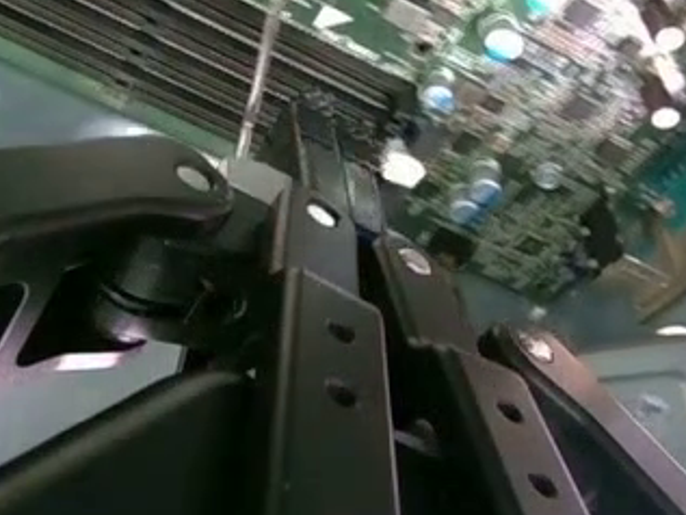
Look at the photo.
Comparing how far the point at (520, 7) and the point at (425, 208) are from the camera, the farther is the point at (425, 208).
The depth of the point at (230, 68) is 8.4 inches.
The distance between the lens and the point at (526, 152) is 9.1 inches.
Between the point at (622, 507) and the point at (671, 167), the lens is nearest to the point at (622, 507).
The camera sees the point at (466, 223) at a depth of 9.8 inches.
